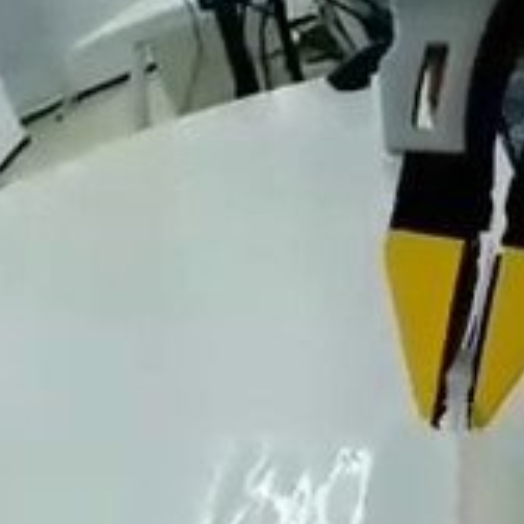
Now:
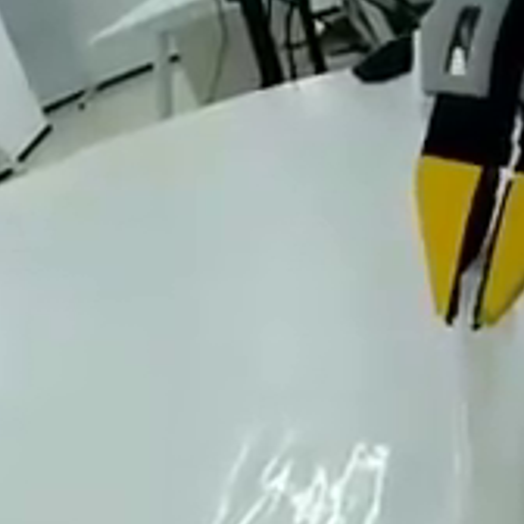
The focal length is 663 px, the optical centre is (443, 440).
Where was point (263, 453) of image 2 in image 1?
[245, 460]
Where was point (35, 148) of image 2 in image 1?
[14, 159]
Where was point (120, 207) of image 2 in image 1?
[97, 219]
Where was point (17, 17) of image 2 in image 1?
out of view
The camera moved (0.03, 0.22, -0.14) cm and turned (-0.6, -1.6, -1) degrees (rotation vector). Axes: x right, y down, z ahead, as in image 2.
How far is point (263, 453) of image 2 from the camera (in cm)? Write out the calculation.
In image 1: (245, 460)
Lens distortion: too large to triangulate
Depth by eye ~ 33.1 cm
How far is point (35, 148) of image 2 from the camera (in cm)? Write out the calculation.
In image 1: (14, 159)
Lens distortion: too large to triangulate
Depth by eye ~ 343.3 cm
